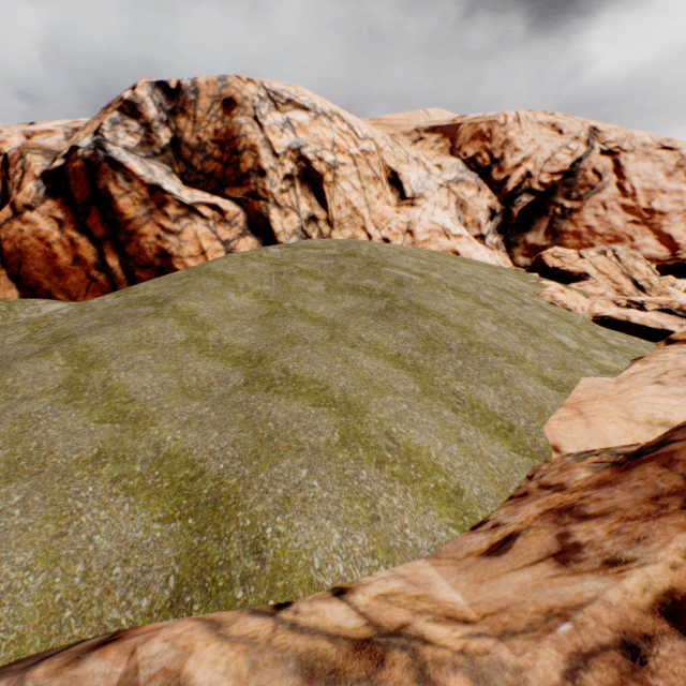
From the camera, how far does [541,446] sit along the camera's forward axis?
25.2 feet

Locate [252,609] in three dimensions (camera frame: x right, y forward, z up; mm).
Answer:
(-946, 3582, -2782)

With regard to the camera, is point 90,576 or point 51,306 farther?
point 51,306

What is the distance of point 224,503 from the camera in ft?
16.2

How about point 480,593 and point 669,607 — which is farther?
point 480,593

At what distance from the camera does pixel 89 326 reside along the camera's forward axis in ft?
38.2

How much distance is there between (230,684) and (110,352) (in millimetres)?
9091

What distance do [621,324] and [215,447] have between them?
676 inches

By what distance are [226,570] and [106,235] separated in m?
22.3

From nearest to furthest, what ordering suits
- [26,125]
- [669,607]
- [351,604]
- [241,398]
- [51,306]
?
[669,607] < [351,604] < [241,398] < [51,306] < [26,125]

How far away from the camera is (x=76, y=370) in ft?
28.0

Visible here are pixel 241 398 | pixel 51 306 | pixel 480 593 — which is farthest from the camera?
pixel 51 306

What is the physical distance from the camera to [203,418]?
6969mm

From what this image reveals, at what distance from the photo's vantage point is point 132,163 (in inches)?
776

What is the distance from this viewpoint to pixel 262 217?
20797 millimetres

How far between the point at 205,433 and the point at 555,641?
586 cm

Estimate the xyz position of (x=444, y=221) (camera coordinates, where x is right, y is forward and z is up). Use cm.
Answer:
(857, 2902, 1029)

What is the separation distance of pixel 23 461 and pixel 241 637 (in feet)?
17.8

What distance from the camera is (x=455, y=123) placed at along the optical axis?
34500mm

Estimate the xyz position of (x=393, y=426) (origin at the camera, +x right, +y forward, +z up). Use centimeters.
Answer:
(100, 677, -164)

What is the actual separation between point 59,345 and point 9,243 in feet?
54.3

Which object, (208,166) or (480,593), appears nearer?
(480,593)

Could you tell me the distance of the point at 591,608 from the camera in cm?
226
